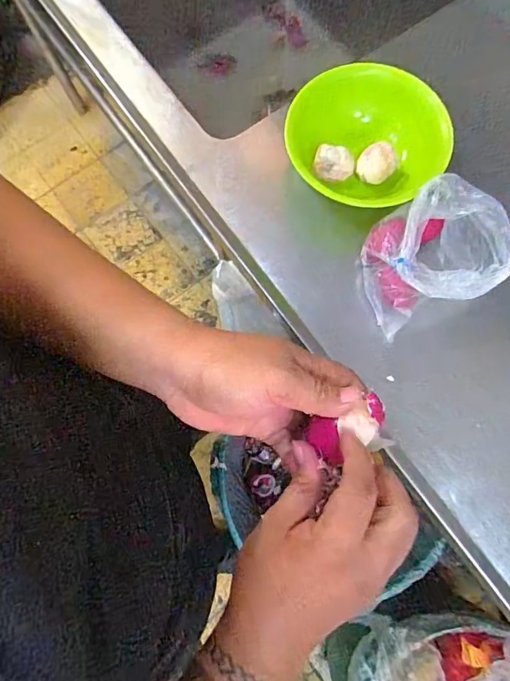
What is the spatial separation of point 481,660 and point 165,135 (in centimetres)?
89.1

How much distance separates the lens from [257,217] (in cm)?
57.1

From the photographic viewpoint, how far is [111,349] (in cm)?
29.1

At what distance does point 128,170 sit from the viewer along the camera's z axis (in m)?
1.58

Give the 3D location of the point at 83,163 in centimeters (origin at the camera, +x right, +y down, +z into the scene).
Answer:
(-62.6, -64.6, 161.1)

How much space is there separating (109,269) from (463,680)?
0.84 meters

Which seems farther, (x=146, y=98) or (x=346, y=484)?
(x=146, y=98)

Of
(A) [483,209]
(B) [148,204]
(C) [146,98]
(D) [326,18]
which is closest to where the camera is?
(A) [483,209]

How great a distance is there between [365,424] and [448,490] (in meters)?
0.23

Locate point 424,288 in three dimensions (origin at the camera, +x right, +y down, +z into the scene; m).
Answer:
(0.180, -0.055, 0.463)

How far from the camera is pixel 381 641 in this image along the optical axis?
702 millimetres

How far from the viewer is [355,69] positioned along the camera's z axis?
20.50 inches

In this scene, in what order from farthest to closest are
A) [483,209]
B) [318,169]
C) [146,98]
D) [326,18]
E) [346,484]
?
[326,18] > [146,98] > [318,169] > [483,209] > [346,484]

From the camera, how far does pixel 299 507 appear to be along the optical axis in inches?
11.38

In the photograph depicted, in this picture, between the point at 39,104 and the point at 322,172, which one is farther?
the point at 39,104

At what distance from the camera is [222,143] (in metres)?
0.58

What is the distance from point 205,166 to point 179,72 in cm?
68.0

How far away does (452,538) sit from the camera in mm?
451

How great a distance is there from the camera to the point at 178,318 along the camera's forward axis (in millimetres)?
293

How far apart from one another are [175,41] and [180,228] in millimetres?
566

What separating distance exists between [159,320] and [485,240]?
403 millimetres

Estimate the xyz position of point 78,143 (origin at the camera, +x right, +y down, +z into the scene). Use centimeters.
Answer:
(-64.8, -72.4, 162.4)

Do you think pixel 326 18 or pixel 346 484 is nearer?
pixel 346 484
